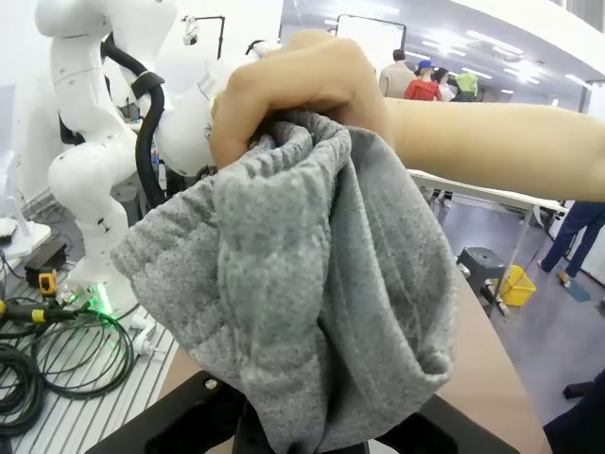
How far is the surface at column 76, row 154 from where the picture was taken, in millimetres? 511
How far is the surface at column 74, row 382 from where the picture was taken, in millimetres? 509
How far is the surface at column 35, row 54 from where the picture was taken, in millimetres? 2039
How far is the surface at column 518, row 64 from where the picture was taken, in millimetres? 4654
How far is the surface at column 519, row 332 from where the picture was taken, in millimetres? 1939
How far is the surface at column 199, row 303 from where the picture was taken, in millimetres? 81
